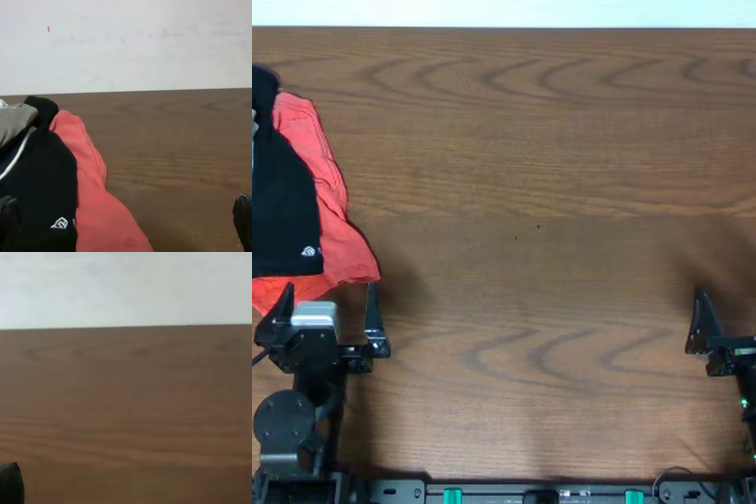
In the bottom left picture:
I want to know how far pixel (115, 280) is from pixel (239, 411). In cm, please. 34.2 centimeters
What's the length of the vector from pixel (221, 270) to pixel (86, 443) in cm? 36.5 centimeters
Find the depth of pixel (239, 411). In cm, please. 37.8 centimeters
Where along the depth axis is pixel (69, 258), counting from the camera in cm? 59.7 centimeters
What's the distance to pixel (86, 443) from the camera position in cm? 37.6 centimeters
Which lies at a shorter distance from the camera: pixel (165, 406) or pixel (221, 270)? Pixel (165, 406)
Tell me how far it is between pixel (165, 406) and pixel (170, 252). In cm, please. 28.4 centimeters
